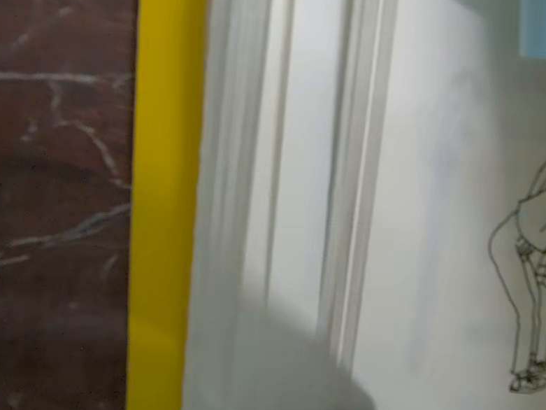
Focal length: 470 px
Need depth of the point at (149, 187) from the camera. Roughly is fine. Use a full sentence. The depth of the point at (149, 187) is 0.10 m.
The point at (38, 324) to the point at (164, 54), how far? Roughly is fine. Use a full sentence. Measured in 3D, the distance from the point at (38, 324) to the point at (164, 54) is 0.05 m.
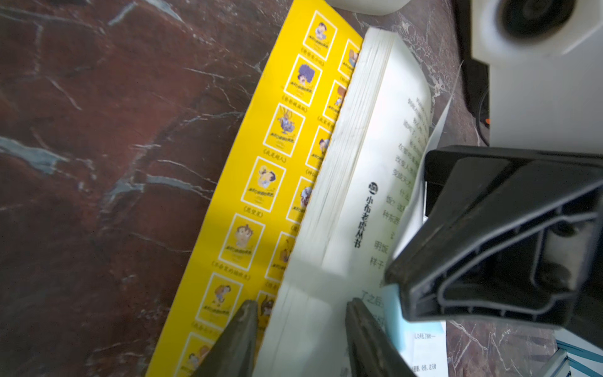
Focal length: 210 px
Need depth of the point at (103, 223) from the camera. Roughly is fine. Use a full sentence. The depth of the point at (103, 223) is 0.10 m.
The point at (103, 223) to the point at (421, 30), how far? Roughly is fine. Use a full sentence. Measured in 3D, the distance from the point at (103, 223) to the point at (421, 30) is 0.45 m.
